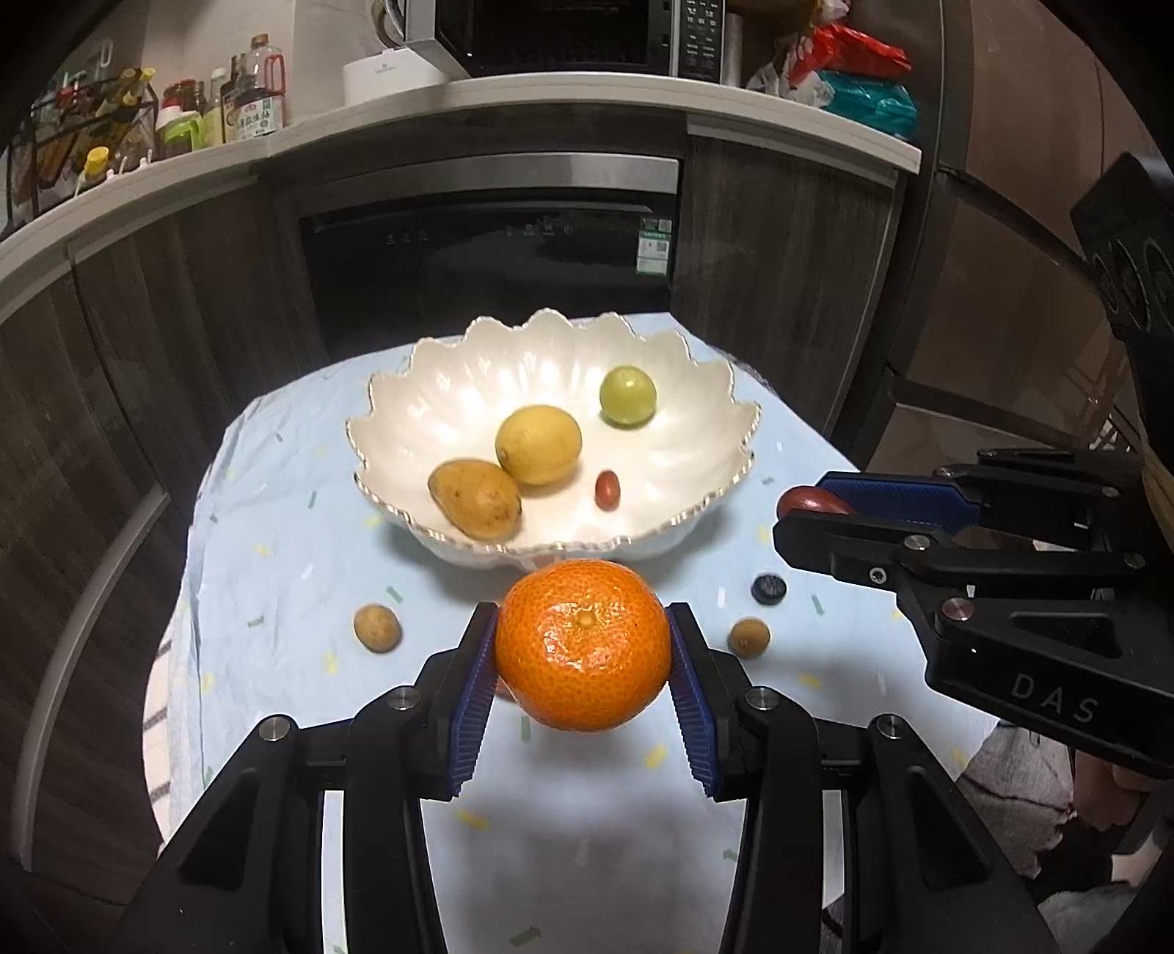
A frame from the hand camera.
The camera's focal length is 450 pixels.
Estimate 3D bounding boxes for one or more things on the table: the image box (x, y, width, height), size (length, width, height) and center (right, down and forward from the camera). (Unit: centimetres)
- small brown longan: [354, 604, 48, 49]; [2.7, 1.9, 1.8]; [-11.5, 8.4, 22.0] cm

